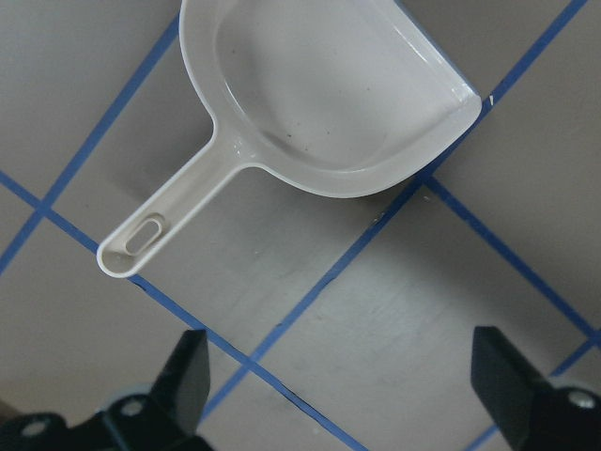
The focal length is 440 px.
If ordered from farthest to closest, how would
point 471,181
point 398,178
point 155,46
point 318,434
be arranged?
point 318,434
point 471,181
point 155,46
point 398,178

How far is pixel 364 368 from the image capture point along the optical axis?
0.427 m

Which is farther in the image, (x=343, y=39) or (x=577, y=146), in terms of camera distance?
(x=577, y=146)

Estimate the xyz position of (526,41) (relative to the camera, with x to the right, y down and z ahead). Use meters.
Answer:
(0.180, -0.150, 0.360)

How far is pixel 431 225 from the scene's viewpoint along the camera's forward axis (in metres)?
0.395

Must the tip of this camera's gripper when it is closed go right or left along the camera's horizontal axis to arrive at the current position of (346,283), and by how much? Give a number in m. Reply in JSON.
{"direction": "right", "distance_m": 0.025}

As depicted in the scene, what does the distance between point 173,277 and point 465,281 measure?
270 millimetres

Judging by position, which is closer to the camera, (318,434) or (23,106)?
(23,106)

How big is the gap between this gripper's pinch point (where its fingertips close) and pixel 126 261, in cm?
20.4

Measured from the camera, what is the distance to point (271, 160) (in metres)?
0.337

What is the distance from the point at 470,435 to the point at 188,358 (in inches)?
16.59

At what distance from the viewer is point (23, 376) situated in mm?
425

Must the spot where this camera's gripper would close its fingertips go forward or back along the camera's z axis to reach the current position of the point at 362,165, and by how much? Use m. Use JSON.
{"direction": "forward", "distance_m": 0.219}

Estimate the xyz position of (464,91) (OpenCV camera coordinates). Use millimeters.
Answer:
(130, -111, 365)

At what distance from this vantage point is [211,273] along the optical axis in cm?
40.3

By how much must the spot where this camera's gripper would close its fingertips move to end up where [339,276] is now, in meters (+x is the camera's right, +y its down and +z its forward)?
(0.018, 0.010, 0.246)

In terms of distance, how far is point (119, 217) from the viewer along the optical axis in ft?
1.279

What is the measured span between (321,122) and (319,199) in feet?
0.218

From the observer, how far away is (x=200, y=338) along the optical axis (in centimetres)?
13.3

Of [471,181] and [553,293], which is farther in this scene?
[553,293]

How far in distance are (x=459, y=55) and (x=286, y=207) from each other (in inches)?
7.57

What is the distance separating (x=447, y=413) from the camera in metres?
0.440

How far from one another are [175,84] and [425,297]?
29.2 cm

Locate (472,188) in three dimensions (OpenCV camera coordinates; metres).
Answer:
(0.146, -0.032, 0.388)

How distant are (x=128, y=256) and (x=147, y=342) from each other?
142 millimetres

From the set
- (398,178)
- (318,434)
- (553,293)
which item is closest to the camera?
(398,178)

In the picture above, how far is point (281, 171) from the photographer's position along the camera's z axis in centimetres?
32.6
